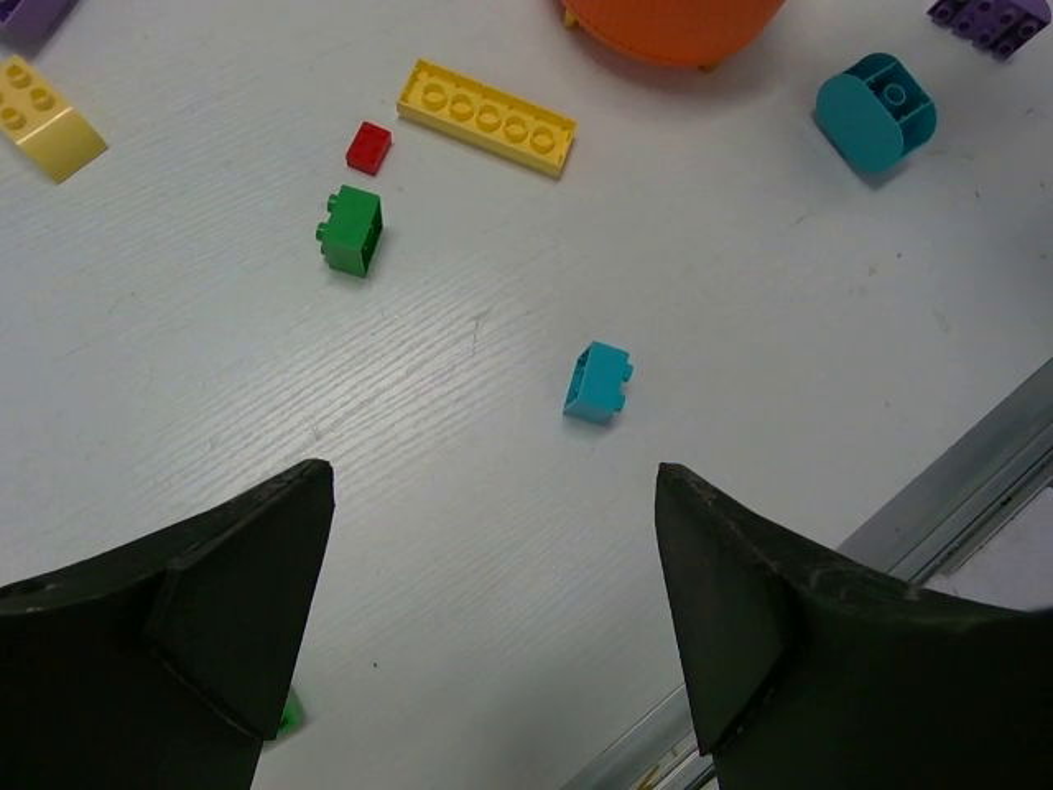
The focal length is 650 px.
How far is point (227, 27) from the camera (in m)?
0.354
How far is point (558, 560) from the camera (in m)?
0.319
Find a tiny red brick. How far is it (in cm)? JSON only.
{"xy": [369, 145], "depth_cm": 34.2}
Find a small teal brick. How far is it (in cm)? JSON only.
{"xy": [596, 382], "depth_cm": 30.8}
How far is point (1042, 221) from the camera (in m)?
0.409
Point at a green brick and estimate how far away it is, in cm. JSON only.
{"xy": [351, 227], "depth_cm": 30.7}
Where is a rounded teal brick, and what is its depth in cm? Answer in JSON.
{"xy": [876, 111], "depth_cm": 35.9}
